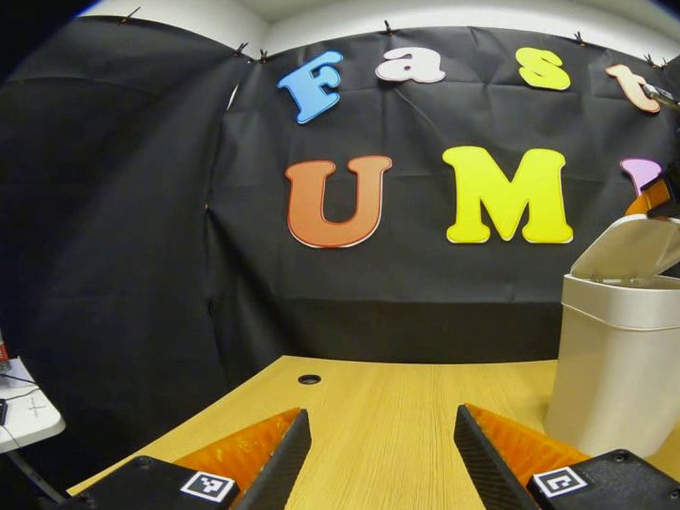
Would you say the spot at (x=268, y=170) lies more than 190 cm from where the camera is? No.
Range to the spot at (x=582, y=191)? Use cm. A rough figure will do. 58 cm.
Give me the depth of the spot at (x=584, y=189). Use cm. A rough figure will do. 58 cm.
